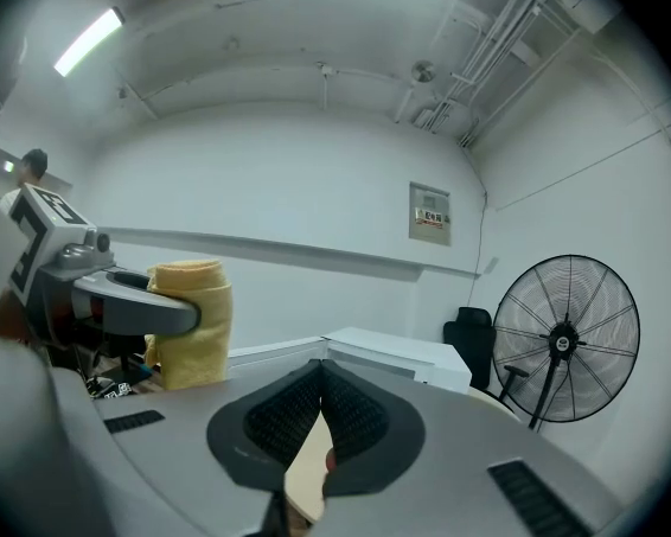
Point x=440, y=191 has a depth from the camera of 1.56 metres.
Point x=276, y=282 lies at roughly 1.44 metres from the camera.
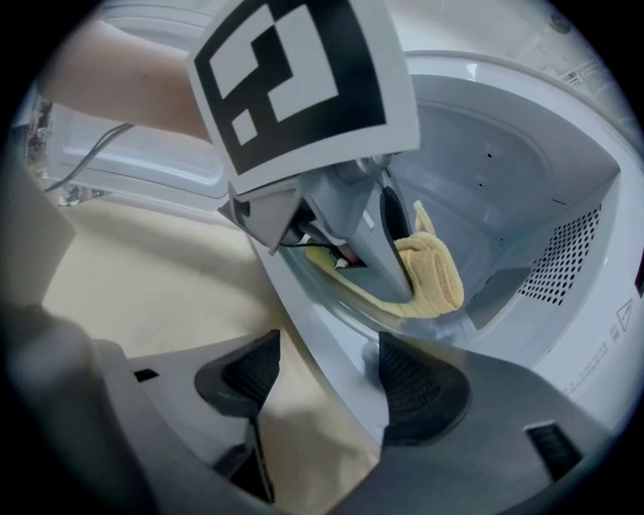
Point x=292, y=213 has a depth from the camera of 0.07 metres.
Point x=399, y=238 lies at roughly 0.13 metres from the camera.
